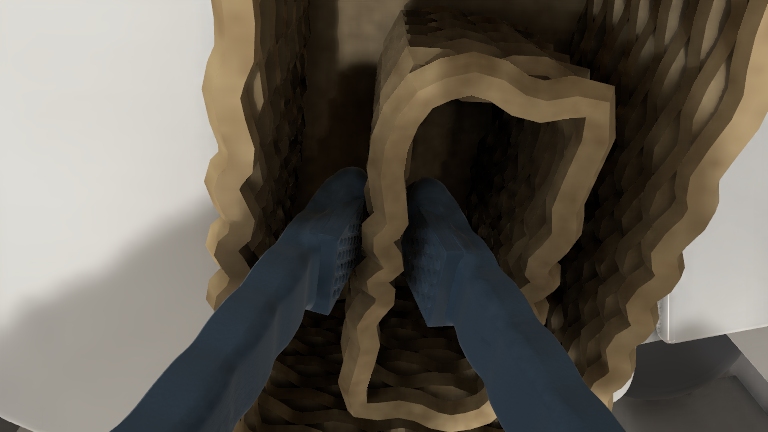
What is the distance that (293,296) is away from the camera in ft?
0.400

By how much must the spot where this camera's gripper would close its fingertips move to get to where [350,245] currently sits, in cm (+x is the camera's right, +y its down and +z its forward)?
(-1.0, 0.9, -2.5)

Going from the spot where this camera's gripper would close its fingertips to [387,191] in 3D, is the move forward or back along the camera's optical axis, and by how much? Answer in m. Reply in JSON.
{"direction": "back", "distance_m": 0.042}

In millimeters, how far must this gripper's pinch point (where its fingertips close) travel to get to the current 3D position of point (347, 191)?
25

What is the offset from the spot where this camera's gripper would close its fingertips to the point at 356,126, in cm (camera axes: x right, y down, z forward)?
(-1.2, -4.0, 5.7)

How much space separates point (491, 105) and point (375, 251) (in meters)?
0.106

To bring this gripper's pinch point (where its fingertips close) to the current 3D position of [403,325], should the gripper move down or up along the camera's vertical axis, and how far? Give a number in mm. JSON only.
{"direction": "down", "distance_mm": 43}

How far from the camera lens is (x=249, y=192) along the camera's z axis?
135 millimetres

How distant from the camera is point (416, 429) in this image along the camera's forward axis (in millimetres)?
212

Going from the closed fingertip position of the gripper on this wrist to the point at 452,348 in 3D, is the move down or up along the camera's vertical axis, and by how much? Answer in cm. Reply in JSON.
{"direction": "down", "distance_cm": 5.0}

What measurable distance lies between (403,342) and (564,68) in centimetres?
11.7

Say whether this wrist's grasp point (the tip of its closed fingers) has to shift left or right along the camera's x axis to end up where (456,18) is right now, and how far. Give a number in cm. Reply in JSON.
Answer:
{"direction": "right", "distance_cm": 2.6}

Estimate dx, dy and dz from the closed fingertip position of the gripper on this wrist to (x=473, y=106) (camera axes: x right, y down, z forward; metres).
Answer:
(0.037, -0.046, 0.043)

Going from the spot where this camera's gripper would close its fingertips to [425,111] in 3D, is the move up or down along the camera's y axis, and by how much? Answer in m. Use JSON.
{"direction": "up", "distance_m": 0.025}

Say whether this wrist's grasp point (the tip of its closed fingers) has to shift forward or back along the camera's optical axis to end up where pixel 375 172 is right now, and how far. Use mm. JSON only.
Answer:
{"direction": "back", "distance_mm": 43}

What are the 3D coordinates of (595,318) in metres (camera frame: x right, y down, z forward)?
(0.068, 0.033, 0.168)

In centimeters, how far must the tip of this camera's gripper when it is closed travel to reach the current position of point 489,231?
4.2

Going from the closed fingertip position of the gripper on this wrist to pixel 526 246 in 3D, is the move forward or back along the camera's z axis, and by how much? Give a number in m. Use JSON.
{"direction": "back", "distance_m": 0.027}

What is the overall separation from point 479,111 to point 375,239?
10.4 cm

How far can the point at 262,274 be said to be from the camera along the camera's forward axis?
119 millimetres
